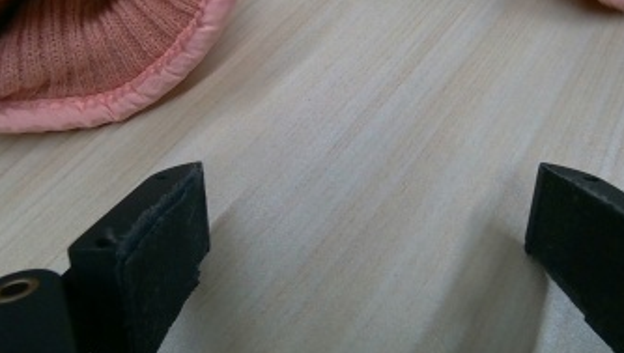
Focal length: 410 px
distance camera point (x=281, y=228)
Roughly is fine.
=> 107 mm, roughly.
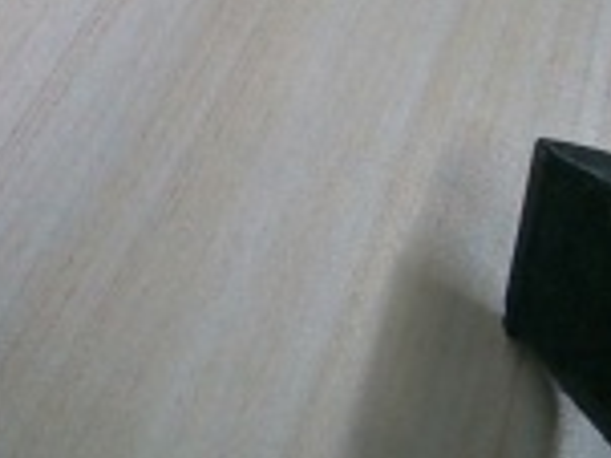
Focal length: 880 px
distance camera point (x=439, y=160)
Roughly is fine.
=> 121 mm, roughly.
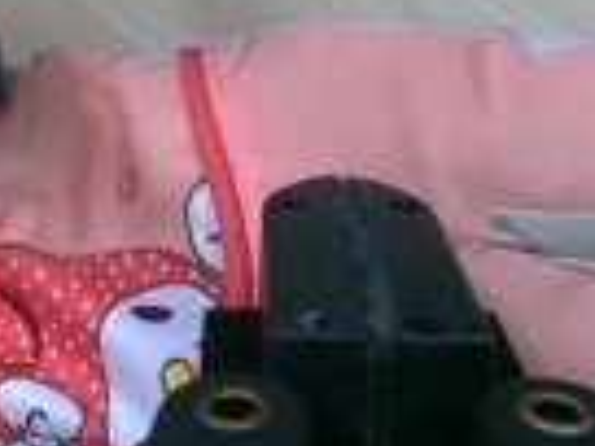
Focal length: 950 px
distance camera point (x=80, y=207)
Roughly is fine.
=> 115 mm, roughly.
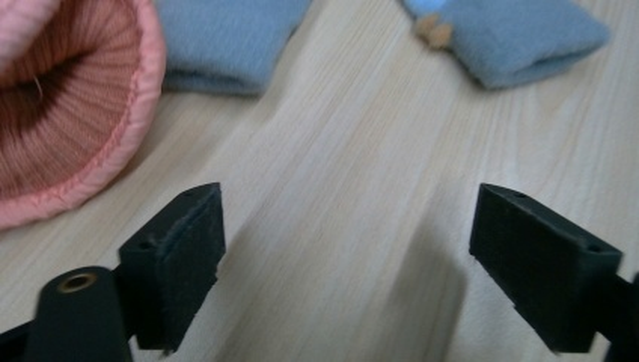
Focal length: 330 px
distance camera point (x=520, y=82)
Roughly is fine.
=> 137 mm, roughly.
